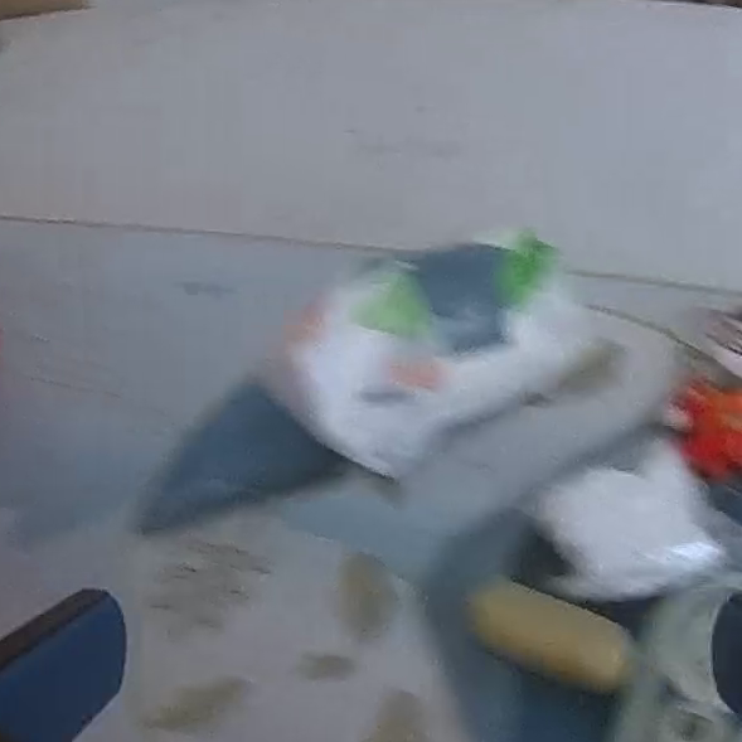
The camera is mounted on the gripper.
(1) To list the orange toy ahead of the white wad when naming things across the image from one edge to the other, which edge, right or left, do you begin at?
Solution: Right.
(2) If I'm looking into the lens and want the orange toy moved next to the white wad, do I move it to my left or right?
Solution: Right.
